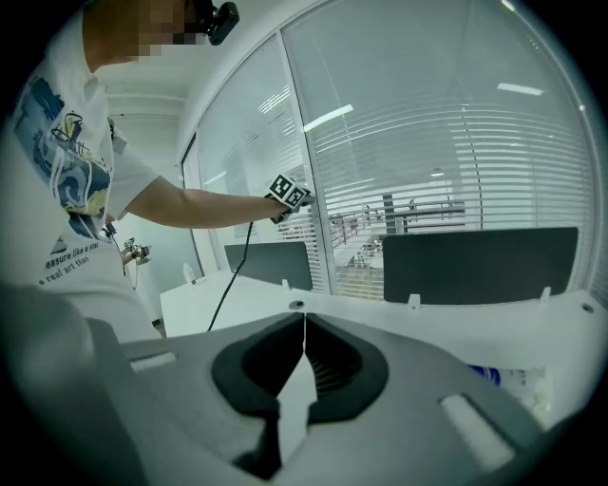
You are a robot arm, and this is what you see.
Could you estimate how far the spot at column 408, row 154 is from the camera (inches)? Roughly 13.7 in.
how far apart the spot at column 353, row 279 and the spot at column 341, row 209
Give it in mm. Somewhere around 280 mm.
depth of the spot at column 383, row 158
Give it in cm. The spot at column 383, row 158 sits about 39.8 cm away.
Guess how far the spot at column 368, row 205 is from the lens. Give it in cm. Estimated at 46.3 cm.
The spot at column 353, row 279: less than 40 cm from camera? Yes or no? No.
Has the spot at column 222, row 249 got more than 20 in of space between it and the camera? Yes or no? Yes.
